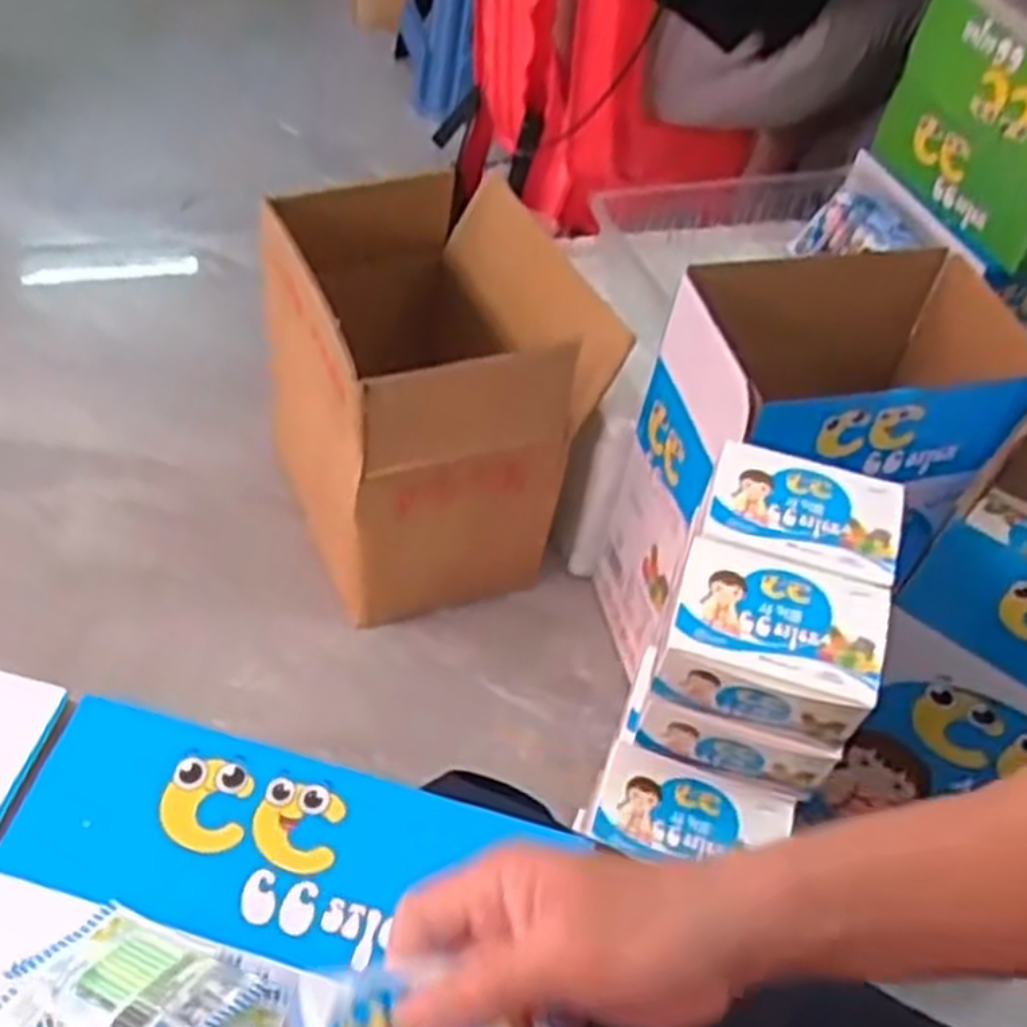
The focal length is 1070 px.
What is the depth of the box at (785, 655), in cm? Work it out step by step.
Edges: (669, 618), (881, 679)
True size ~ 16.0 cm
Apparent size = sqrt((881 - 669)**2 + (679 - 618)**2) = 221 px
Depth = focal length * true size / apparent size = 1070 * 16.0 / 221 = 77.5 cm
